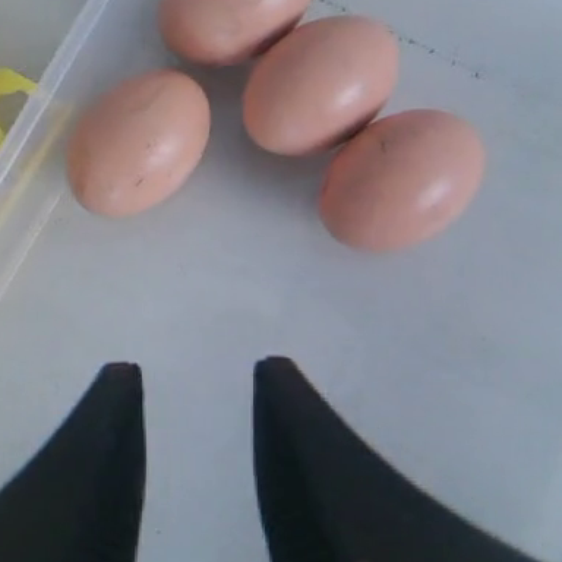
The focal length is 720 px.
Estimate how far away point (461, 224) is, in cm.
27.2
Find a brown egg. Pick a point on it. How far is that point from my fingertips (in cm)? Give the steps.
Where the fingertips would meet: at (196, 415), depth ≈ 12.0 cm
Brown egg: at (139, 138), depth ≈ 23.8 cm
Forward = object depth − fingertip depth = 23.8 − 12.0 = 11.8 cm
Right of the fingertips ≈ -1.7 cm
Down from the fingertips ≈ -5.8 cm
Straight-line distance = √(forward² + right² + down²) = √(11.8² + (-1.7)² + (-5.8)²) = 13.3 cm
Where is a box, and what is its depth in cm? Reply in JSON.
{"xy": [488, 354], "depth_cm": 26.4}
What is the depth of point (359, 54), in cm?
23.6
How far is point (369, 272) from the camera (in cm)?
27.1
